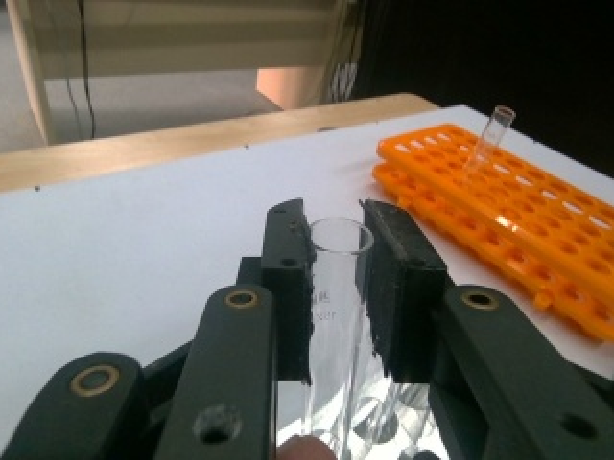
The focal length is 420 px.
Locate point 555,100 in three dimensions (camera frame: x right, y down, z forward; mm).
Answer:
(648, -338, 1105)

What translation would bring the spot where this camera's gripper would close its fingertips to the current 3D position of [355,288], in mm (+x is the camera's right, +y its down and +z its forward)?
(5, 10, -23)

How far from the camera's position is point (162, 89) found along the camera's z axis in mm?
2155

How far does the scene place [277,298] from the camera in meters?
0.08

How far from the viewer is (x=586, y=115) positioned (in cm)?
105.2

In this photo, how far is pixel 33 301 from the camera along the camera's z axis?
24.6 centimetres

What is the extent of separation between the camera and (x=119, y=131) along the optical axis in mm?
1729

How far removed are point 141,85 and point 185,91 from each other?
0.23 meters

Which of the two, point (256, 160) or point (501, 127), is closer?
point (501, 127)

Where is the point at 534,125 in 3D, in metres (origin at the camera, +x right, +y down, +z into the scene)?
(0.624, -0.288, 1.163)

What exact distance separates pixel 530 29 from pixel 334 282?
4.282 ft

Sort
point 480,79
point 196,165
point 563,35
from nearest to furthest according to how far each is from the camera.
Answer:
point 196,165 → point 563,35 → point 480,79

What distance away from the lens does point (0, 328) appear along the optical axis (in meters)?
0.23

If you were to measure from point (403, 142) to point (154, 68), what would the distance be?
4.476 feet

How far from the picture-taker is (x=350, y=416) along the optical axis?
0.328ft

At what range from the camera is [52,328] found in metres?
0.23

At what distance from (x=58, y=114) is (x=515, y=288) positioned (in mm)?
1524

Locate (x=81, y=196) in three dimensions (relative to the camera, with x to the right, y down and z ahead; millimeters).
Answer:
(-185, -28, 334)

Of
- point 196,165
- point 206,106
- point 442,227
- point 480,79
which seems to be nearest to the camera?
point 442,227

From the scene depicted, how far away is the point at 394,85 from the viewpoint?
151.4 centimetres

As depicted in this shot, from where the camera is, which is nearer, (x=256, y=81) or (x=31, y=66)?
(x=31, y=66)

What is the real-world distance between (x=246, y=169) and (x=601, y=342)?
32.2 cm

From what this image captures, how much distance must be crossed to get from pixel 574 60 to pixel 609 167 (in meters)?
0.28

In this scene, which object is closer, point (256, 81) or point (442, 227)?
point (442, 227)

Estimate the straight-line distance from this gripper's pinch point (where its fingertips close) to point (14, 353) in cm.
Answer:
20.7

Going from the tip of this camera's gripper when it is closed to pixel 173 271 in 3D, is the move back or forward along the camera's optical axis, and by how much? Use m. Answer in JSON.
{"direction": "forward", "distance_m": 0.175}

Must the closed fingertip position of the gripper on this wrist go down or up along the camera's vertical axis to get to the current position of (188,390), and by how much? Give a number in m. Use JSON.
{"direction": "down", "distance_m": 0.019}
